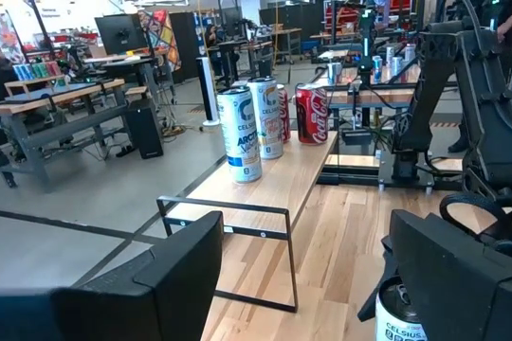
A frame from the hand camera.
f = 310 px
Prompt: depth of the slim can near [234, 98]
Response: 18.7 inches.

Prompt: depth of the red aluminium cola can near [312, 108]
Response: 24.6 inches.

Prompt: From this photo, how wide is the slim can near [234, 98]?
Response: 2.1 inches.

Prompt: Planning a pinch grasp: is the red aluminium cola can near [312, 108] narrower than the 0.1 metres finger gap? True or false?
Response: True.

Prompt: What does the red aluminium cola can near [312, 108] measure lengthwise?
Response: 4.8 inches.

